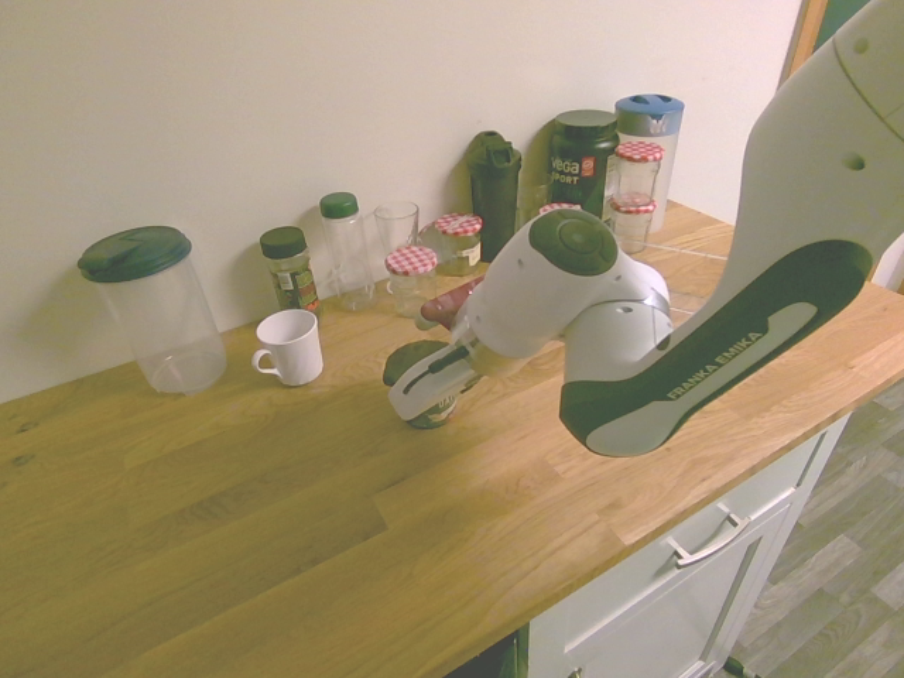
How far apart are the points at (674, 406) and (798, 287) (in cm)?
11.7
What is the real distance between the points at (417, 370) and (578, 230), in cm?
20.1
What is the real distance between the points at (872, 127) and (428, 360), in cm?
37.3
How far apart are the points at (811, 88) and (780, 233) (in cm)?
7.7
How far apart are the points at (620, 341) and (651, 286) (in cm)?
7.1
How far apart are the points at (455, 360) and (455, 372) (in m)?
0.02
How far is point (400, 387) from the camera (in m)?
0.55
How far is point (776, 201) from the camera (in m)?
0.30
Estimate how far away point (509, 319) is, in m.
0.47
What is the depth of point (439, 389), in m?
0.54
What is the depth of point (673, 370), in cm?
36.3
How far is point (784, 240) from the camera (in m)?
0.30
